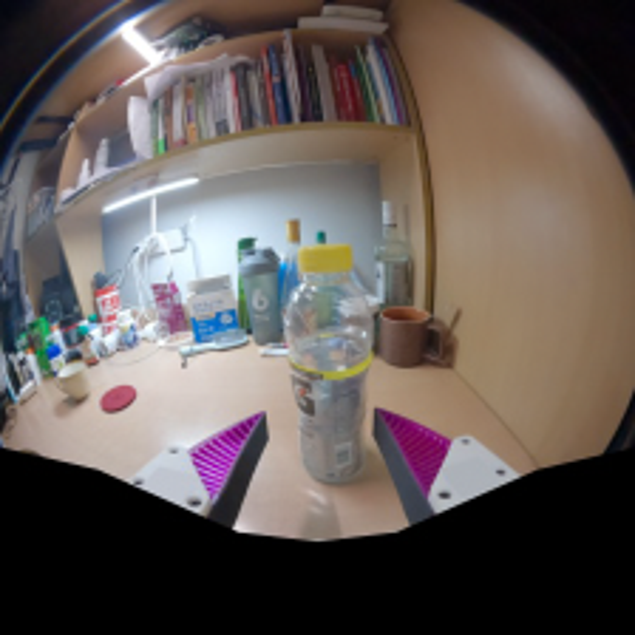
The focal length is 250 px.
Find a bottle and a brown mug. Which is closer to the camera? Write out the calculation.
Bottle: pixel (333, 350), depth ~ 17.5 cm
Brown mug: pixel (409, 335), depth ~ 42.9 cm
Comparison: 17.5 < 42.9
Closer: bottle
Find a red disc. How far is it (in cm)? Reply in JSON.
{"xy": [120, 398], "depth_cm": 33.8}
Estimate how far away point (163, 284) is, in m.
0.612
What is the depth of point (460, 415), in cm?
29.9
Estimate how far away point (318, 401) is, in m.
0.190
